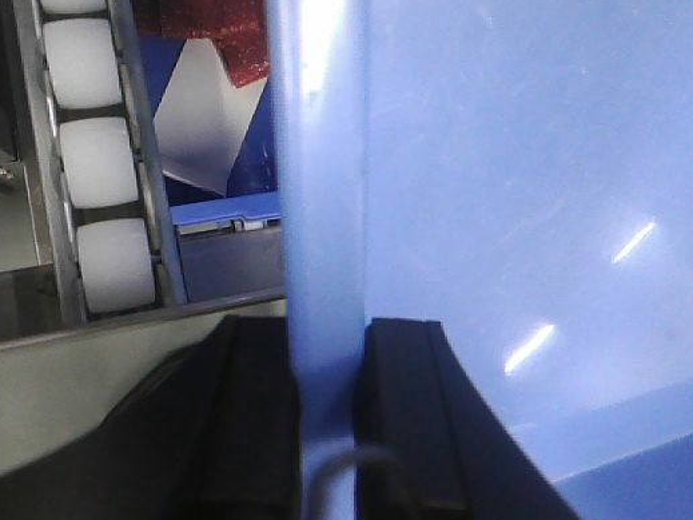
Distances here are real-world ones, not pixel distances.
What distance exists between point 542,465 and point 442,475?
16.0cm

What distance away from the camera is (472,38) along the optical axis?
0.465ft

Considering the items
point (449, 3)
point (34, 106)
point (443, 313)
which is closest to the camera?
point (449, 3)

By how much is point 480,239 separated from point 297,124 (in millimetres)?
88

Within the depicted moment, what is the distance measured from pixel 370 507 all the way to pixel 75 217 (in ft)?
0.614

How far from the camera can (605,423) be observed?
0.740 feet

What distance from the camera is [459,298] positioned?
0.172m

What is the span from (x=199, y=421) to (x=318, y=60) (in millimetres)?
48

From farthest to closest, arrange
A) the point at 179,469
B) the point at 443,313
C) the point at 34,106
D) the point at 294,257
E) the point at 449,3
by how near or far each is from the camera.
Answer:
1. the point at 34,106
2. the point at 443,313
3. the point at 449,3
4. the point at 294,257
5. the point at 179,469

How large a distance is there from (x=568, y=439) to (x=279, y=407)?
160mm

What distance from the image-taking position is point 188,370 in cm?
9.4

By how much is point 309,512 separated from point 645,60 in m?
0.131

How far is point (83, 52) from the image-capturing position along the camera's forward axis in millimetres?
232

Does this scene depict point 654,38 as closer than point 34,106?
Yes

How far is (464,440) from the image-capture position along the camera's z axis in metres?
0.082

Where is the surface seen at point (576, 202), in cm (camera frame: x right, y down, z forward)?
(6.0, -1.5, 17.5)

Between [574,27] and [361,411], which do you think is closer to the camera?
[361,411]

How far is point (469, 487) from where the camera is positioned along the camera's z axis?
2.88 inches

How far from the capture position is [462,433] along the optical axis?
83 millimetres

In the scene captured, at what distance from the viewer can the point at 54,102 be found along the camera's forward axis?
230 millimetres

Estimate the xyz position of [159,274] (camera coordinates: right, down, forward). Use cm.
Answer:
(-6.9, 0.5, 24.3)

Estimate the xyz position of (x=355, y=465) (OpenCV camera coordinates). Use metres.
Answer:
(0.001, 0.031, 0.102)
